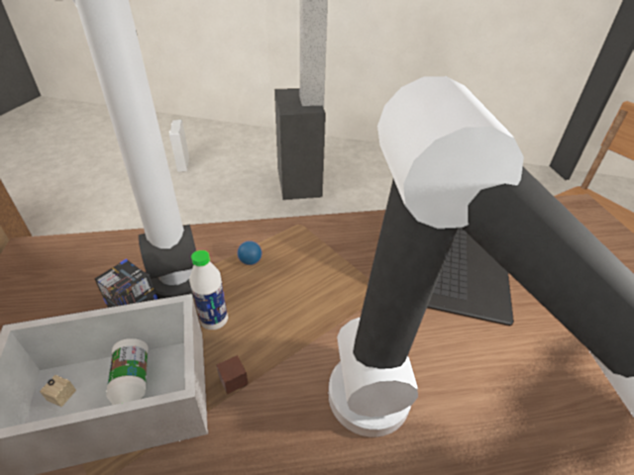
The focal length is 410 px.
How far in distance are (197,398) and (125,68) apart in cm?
51.1

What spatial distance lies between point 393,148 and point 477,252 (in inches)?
27.35

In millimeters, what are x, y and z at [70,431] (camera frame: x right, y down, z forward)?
(-341, 270, 573)

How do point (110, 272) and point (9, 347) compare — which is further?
point (110, 272)

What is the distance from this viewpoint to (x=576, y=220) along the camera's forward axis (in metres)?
0.39

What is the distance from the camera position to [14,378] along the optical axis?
0.66 m

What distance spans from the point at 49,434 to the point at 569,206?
130.5 centimetres

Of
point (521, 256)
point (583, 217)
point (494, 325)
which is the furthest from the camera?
point (583, 217)

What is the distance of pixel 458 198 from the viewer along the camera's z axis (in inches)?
15.07

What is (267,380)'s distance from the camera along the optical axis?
2.449 ft

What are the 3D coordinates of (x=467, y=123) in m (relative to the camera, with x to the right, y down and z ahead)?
(0.124, -0.095, 0.342)

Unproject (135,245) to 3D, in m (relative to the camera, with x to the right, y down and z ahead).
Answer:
(-0.446, 0.021, 1.013)

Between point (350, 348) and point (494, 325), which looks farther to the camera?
point (494, 325)

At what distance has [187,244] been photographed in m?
0.82

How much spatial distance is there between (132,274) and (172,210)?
14.2 cm

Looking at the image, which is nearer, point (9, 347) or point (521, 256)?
point (521, 256)

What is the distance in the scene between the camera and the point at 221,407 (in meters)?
0.71

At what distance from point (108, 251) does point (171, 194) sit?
33.8cm

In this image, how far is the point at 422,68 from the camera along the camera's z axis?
106.00 inches

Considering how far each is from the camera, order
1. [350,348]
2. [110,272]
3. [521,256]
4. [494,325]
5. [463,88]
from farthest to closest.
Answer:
[494,325], [110,272], [350,348], [463,88], [521,256]

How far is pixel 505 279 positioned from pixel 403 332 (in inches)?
20.01

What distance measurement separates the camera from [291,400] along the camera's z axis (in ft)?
2.36

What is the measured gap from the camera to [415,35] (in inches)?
101.53
